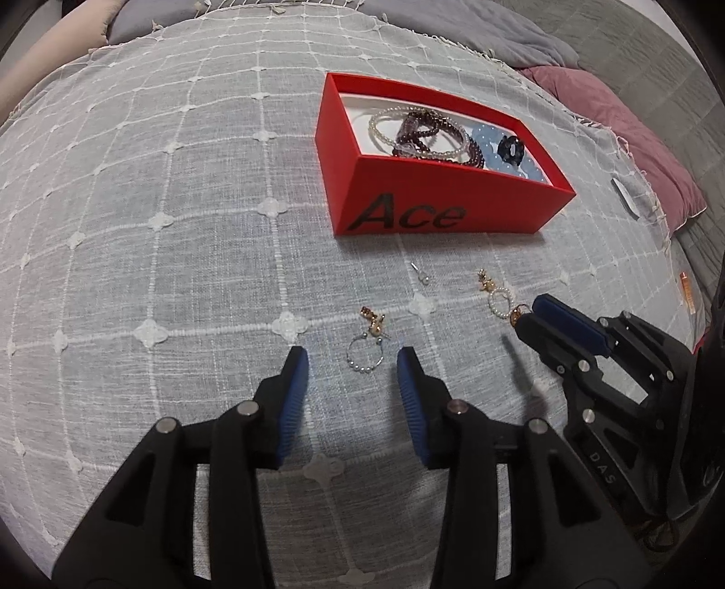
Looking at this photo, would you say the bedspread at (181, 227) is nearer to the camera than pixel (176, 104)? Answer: Yes
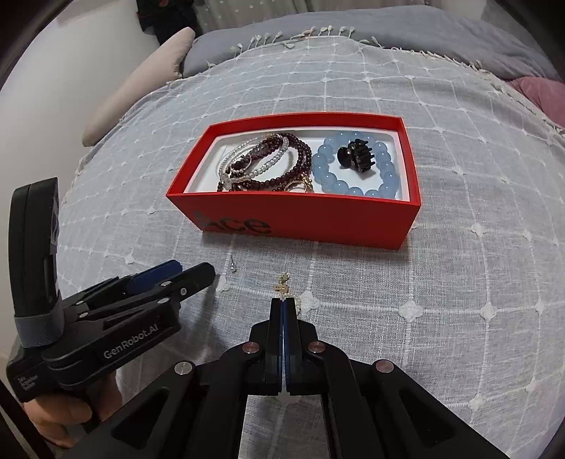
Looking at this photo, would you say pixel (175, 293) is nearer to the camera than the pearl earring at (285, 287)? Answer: Yes
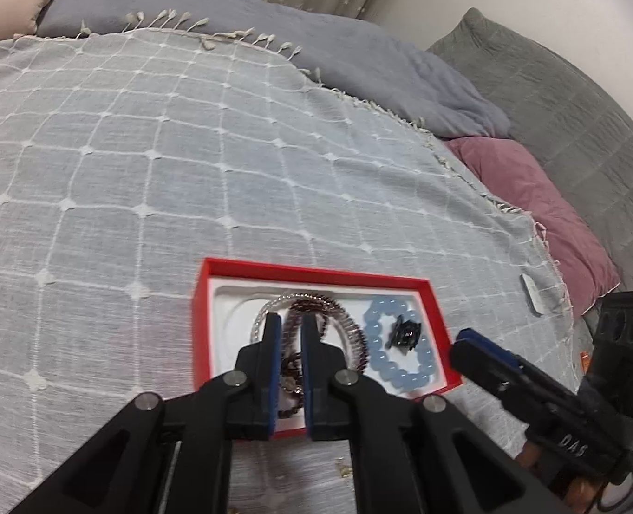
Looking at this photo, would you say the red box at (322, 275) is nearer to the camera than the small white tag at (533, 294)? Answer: Yes
